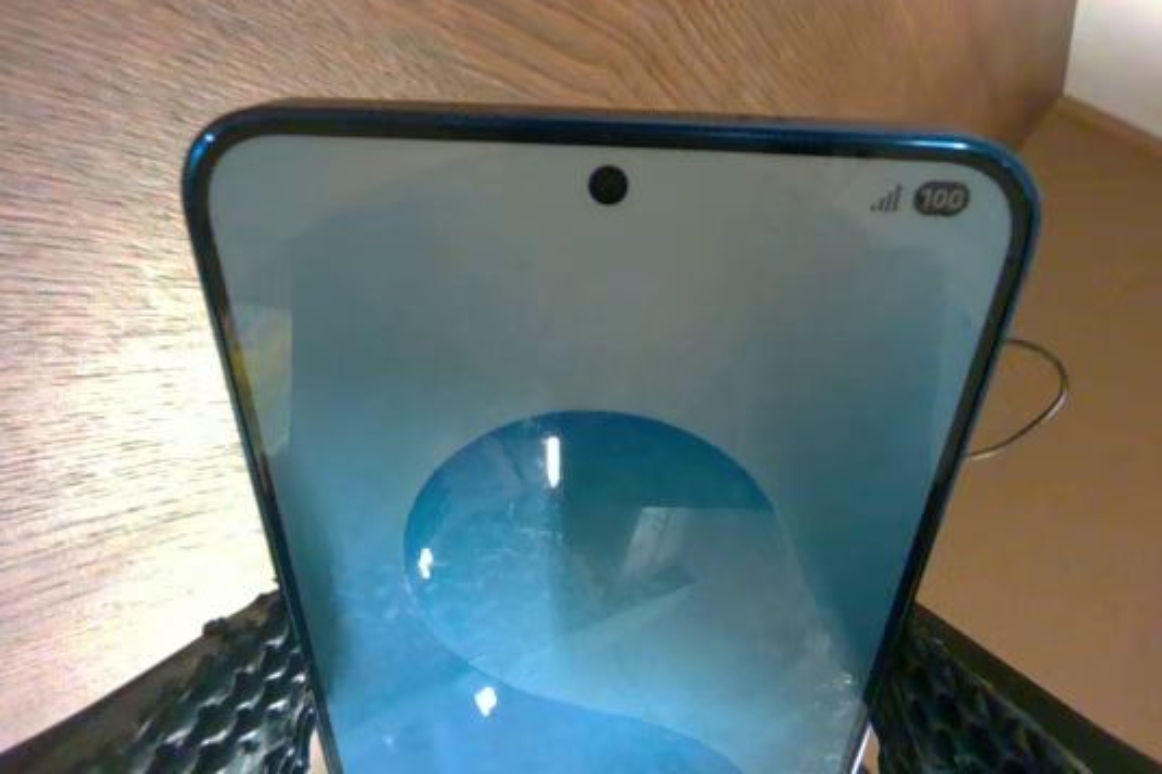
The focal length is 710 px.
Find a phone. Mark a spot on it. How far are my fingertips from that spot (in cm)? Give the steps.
Where the fingertips would meet: pixel (603, 635), depth ≈ 9.5 cm
Phone: pixel (610, 337), depth ≈ 6.9 cm
Forward = object depth − fingertip depth = 6.9 − 9.5 = -2.6 cm
Right of the fingertips ≈ 0.1 cm
Down from the fingertips ≈ -3.8 cm
Total distance = √(forward² + right² + down²) = √((-2.6)² + 0.1² + (-3.8)²) = 4.6 cm
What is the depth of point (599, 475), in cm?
7.6
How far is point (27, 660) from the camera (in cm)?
18.5
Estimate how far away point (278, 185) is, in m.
0.063
